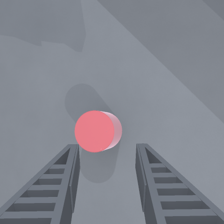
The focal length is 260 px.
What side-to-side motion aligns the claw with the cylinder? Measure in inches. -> Left: 0.3 inches
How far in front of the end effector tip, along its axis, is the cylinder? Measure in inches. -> Roughly 2.7 inches
